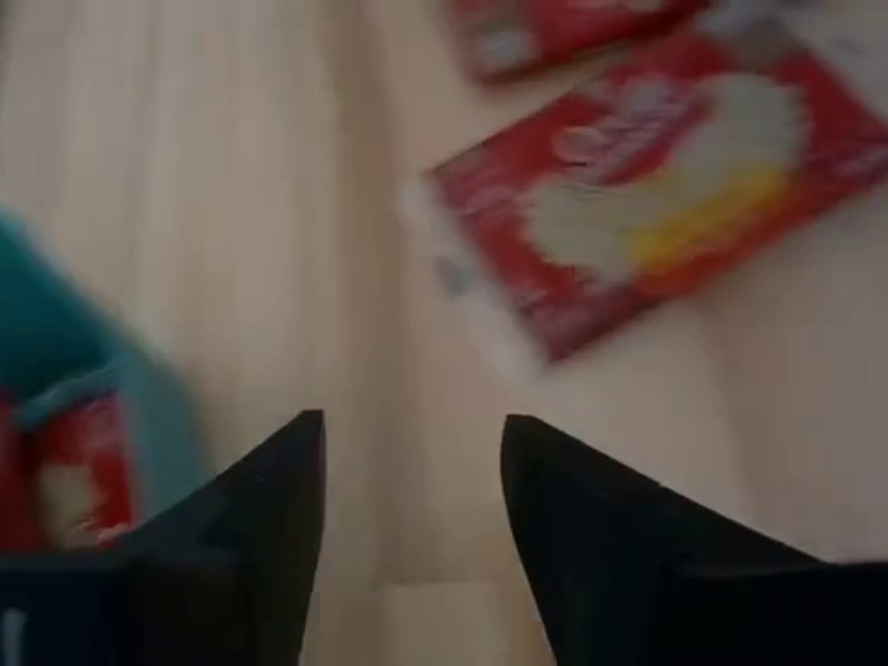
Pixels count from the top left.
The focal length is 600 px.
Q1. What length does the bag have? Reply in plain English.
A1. 16.5 centimetres, roughly.

